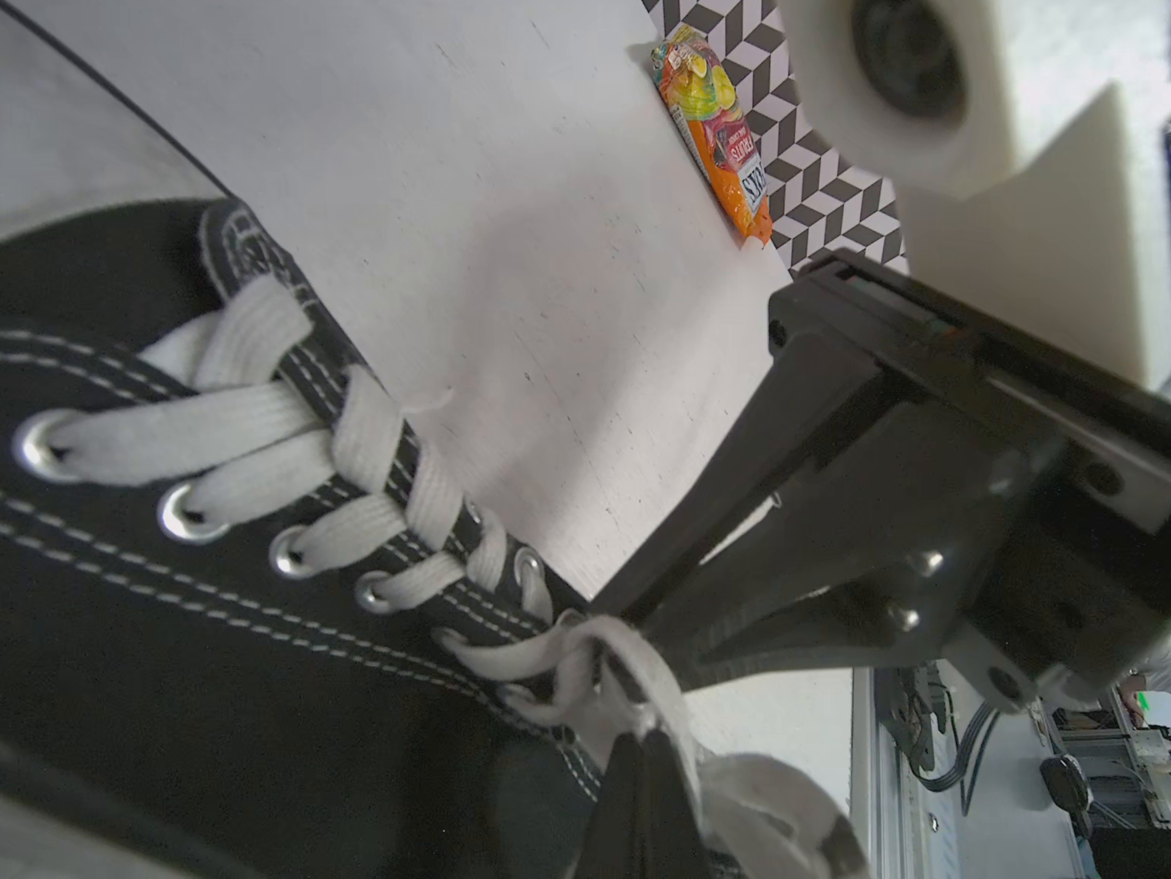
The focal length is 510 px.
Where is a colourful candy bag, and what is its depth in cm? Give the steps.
Position in the image: (699, 93)
Edge pixels: (668, 38), (771, 229)
Size in the image = sqrt((771 - 668)^2 + (229 - 38)^2) = 217 px
Actual size ≈ 16.5 cm
Depth = focal length * actual size / size in the image = 510 * 16.5 / 217 = 38.8 cm
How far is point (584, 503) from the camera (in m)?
0.197
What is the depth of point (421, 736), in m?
0.106
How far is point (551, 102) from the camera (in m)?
0.275
